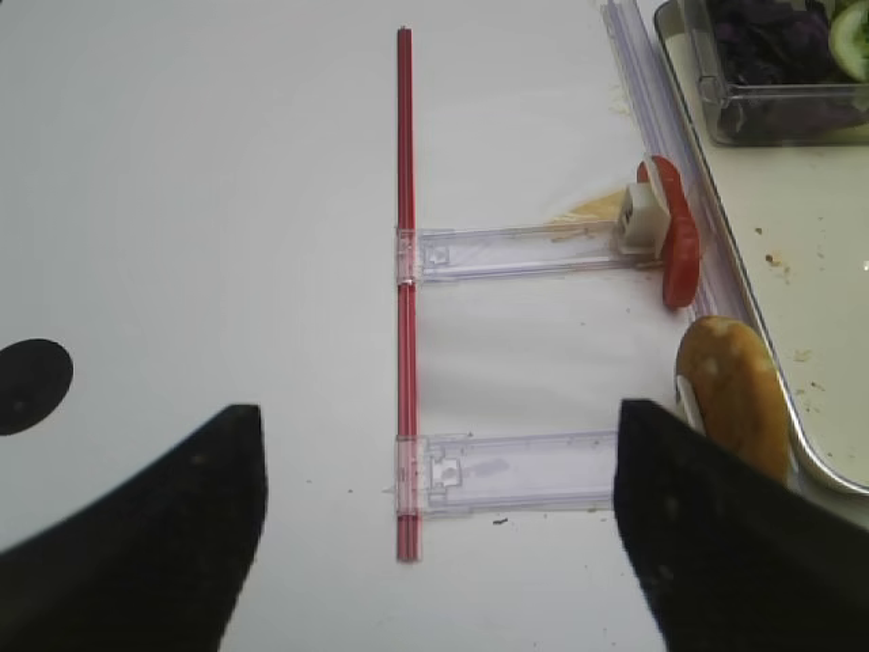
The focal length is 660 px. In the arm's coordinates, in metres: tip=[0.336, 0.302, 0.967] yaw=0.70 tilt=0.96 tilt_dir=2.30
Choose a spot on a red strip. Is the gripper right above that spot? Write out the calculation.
Red strip: pixel (409, 397)
Spot straight below the gripper: (453, 622)
Gap right in the image: about -0.021 m
Gap up in the image: about 0.109 m
Image right, in the arm's axes = (cos(yaw), sin(yaw)) = (cos(0.70), sin(0.70)) = (0.765, 0.644)
Image up, in the arm's axes = (-sin(yaw), cos(yaw)) = (-0.644, 0.765)
Move = gap right * image right + gap up * image up = -0.021 * (0.765, 0.644) + 0.109 * (-0.644, 0.765) = (-0.086, 0.070) m
Target = tip + move = (0.336, 0.302) + (-0.086, 0.070) = (0.250, 0.372) m
Distance to move = sqrt((-0.086)^2 + 0.070^2) = 0.111 m
Lined up (within 0.02 m)? 0.111 >= 0.02, so no
